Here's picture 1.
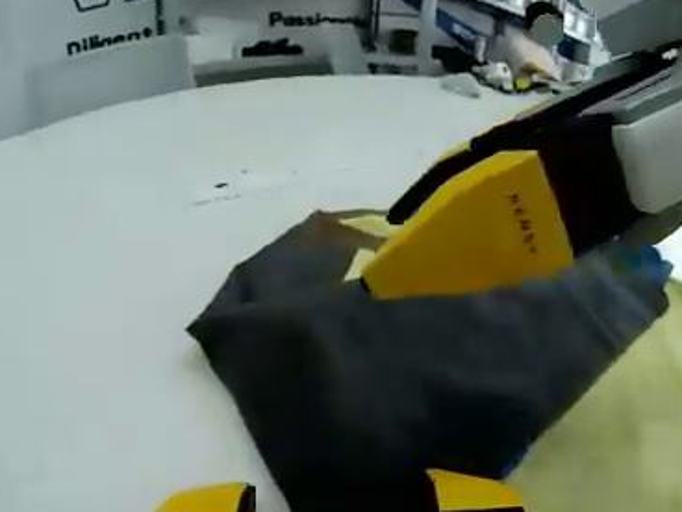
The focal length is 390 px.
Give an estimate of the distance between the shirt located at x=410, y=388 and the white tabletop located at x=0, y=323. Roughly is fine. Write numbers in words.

Twenty-four centimetres.

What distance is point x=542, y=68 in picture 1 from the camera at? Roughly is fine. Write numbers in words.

One hundred eighty-four centimetres.

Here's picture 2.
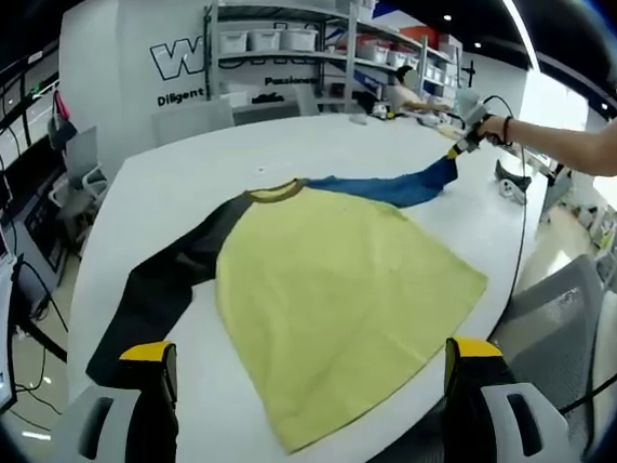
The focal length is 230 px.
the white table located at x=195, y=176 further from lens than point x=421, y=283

Yes.

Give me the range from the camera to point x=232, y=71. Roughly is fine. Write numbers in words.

Two hundred eight centimetres.

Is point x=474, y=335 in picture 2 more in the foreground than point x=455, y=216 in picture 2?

Yes.

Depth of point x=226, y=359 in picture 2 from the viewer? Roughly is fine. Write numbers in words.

Twenty-one centimetres.

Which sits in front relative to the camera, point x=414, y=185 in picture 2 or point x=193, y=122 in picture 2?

Point x=414, y=185 in picture 2.

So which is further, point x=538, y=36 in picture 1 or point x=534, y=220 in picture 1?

Point x=538, y=36 in picture 1.

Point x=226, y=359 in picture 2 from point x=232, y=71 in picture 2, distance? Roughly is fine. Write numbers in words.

Two hundred eighty-four centimetres.

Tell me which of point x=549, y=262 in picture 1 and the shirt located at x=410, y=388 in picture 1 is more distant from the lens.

The shirt located at x=410, y=388 in picture 1.

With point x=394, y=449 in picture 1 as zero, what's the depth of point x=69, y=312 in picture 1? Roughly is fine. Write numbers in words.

Six centimetres.

